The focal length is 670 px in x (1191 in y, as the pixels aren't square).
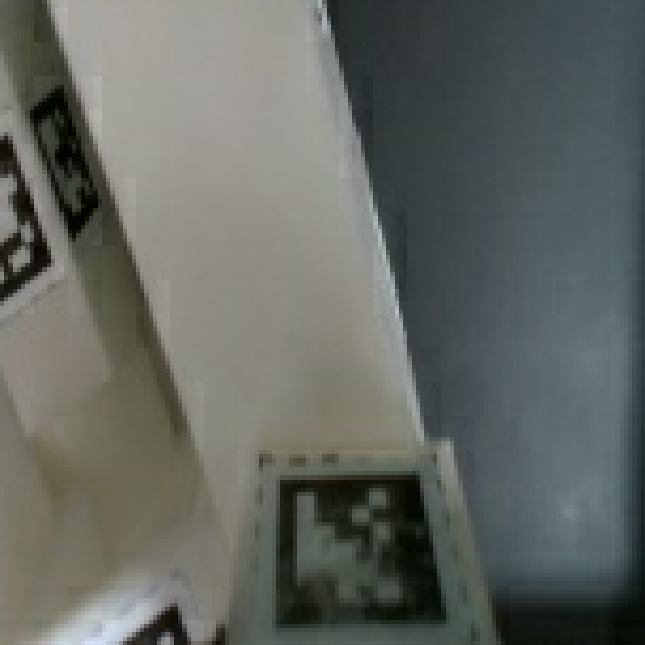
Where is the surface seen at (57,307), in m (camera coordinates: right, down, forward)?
(-0.066, -0.002, 0.165)

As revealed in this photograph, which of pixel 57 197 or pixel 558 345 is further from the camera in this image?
pixel 558 345

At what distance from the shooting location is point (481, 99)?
0.190 m

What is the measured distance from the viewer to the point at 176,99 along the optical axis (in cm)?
9.4

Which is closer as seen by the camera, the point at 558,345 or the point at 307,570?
the point at 307,570

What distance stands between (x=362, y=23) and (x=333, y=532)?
0.122m

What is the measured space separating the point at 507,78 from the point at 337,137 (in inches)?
4.29

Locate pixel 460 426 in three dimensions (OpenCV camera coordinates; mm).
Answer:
(43, 18, 208)

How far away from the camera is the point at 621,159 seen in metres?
0.194

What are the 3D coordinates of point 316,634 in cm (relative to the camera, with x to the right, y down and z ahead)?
(-0.1, 1.9, 7.0)

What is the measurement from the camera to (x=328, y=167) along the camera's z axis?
0.314ft

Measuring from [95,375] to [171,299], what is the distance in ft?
0.254

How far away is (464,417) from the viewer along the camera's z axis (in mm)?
208

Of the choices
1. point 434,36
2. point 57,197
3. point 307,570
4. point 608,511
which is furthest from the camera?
point 608,511

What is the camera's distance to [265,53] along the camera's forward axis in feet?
0.305

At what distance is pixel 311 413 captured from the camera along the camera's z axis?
10.3cm

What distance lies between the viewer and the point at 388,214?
0.642 feet

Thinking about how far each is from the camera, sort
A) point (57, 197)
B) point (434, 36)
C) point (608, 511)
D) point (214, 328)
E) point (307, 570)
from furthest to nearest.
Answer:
1. point (608, 511)
2. point (434, 36)
3. point (57, 197)
4. point (214, 328)
5. point (307, 570)

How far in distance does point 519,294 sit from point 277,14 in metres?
0.128

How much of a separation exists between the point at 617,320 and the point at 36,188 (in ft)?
0.536

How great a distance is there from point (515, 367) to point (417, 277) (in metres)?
0.034

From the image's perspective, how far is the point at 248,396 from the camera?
0.102 meters
